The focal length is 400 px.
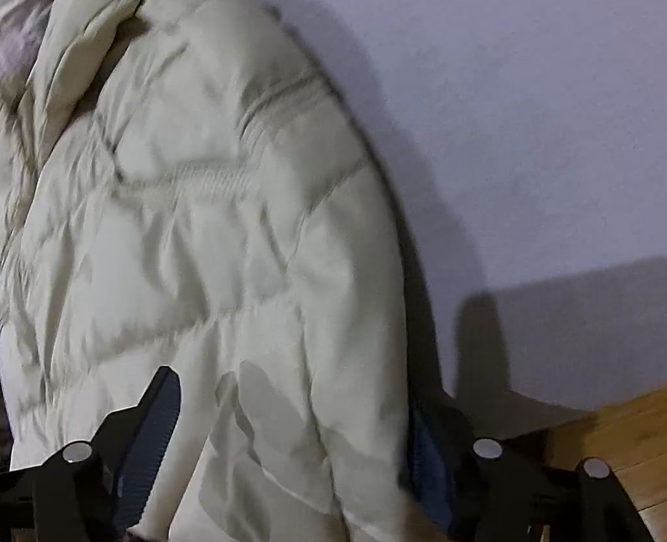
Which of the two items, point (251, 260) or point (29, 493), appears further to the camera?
point (251, 260)

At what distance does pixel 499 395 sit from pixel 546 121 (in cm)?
7.8

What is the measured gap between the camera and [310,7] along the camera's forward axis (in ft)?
0.463

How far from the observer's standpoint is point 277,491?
4.03 inches

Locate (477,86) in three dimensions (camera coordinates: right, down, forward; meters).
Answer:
(0.045, -0.055, 0.107)

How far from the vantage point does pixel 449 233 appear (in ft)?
0.373

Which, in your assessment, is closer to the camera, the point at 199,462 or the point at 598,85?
the point at 598,85

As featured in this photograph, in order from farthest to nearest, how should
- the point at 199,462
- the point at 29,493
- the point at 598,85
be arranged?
the point at 199,462
the point at 598,85
the point at 29,493

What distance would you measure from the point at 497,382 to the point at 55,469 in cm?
11.4

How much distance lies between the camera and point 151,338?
14.5 centimetres

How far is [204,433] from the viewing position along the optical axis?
0.124 metres

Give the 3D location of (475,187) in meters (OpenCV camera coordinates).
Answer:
(0.041, -0.023, 0.108)

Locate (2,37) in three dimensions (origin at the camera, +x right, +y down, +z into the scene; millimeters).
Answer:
(-424, -321, 328)

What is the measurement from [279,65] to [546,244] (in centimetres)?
9.7

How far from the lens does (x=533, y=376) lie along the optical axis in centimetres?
10.1

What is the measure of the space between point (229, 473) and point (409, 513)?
56 mm

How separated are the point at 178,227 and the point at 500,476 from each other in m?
0.127

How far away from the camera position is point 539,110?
0.097 metres

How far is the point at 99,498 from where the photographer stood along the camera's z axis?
0.061 metres

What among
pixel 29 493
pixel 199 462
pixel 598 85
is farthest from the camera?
pixel 199 462

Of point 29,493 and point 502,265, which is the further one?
point 502,265

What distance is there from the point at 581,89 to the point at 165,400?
146mm

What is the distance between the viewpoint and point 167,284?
5.36 inches
